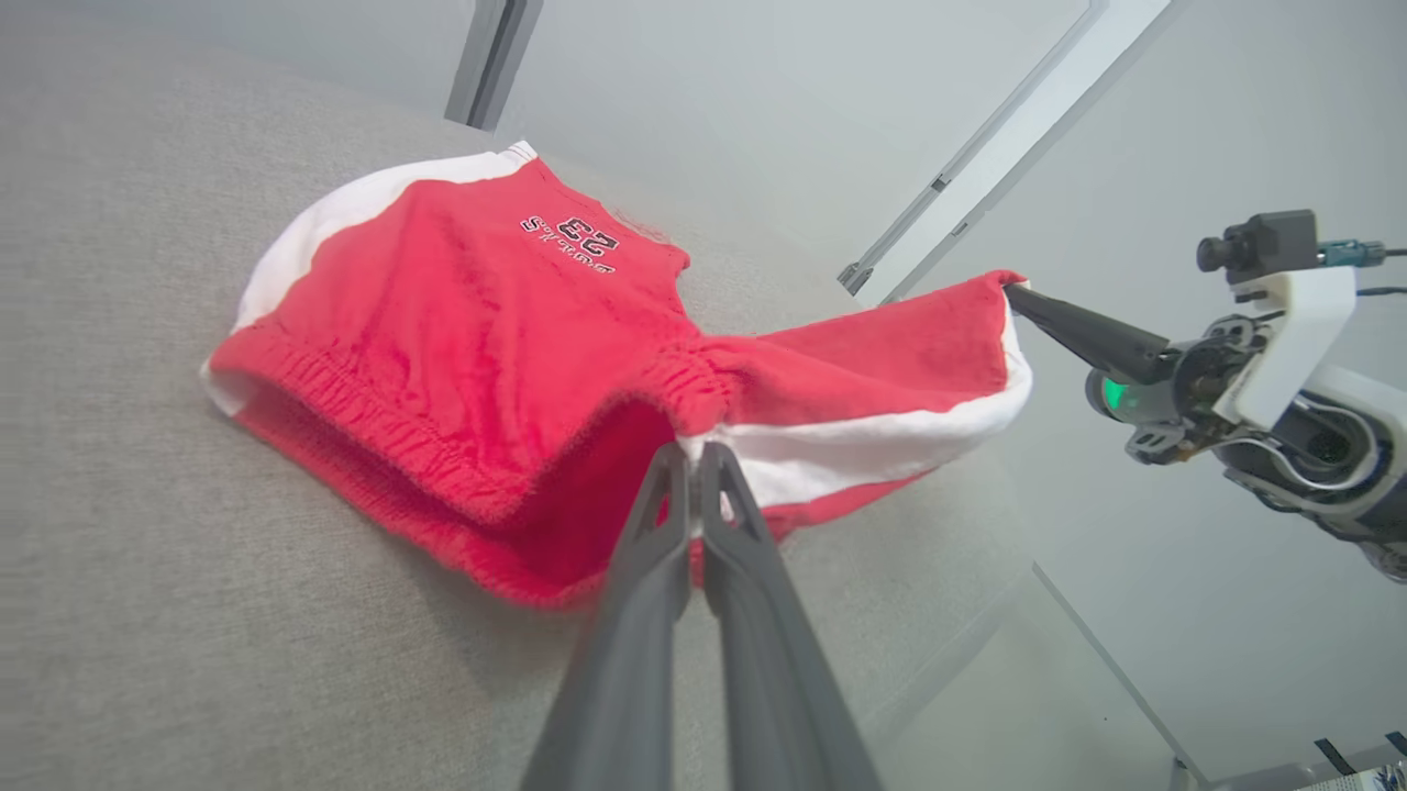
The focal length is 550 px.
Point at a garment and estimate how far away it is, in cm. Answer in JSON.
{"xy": [466, 358], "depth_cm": 21.4}
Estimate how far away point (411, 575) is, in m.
0.171
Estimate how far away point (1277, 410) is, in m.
0.215
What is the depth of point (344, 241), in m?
0.213
